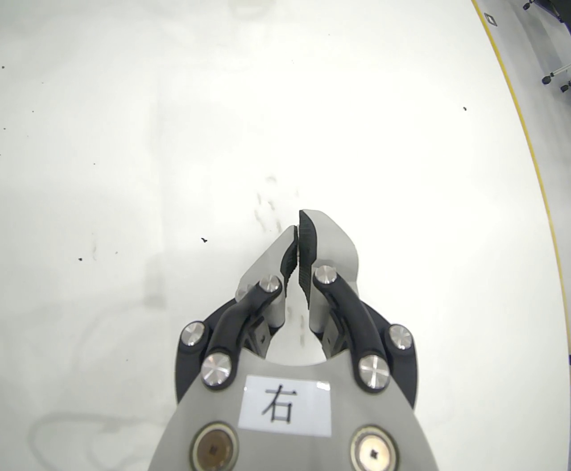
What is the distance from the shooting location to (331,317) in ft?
0.262

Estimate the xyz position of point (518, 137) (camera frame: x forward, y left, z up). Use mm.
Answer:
(210, -244, 96)

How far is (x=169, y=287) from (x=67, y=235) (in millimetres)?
78

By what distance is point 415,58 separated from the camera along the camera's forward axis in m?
0.200

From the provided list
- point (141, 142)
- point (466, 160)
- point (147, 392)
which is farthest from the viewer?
point (466, 160)

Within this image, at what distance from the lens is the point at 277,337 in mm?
138

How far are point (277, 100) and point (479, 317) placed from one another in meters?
0.241

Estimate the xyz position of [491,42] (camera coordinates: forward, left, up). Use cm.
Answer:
(22.5, -24.0, 22.1)

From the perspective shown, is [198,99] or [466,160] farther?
[466,160]

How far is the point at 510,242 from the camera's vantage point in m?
0.185

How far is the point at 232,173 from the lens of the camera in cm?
15.1

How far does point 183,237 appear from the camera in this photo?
139mm

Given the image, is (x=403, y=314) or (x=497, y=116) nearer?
(x=403, y=314)

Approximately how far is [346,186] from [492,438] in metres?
0.247

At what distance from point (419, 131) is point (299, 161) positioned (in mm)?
115

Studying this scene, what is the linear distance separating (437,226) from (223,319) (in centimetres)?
17.9

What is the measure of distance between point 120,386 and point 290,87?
24.2 centimetres

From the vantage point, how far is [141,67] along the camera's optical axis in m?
0.153

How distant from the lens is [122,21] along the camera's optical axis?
0.515 ft

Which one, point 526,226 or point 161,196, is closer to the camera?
point 161,196

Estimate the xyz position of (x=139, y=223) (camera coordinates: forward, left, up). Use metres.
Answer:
(0.136, 0.099, 0.002)

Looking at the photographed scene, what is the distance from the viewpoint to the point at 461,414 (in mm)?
153

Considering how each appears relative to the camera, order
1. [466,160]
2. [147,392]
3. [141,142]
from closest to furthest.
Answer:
[147,392] → [141,142] → [466,160]
